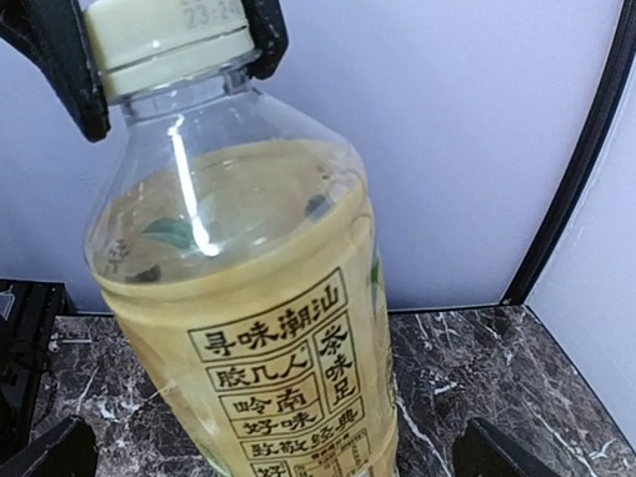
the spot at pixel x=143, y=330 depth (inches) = 2.6
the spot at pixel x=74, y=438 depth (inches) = 3.1
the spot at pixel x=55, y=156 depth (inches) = 15.1
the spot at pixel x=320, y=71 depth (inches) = 16.1
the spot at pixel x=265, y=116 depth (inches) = 2.7
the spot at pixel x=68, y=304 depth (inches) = 18.4
